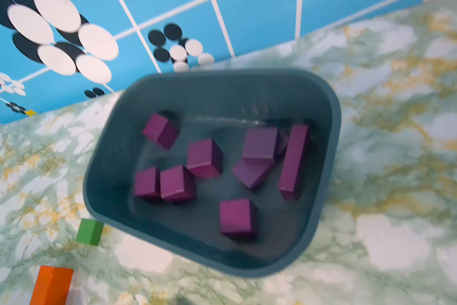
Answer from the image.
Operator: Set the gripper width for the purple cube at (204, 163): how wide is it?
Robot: about 38 millimeters
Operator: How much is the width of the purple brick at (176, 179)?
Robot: about 37 millimeters
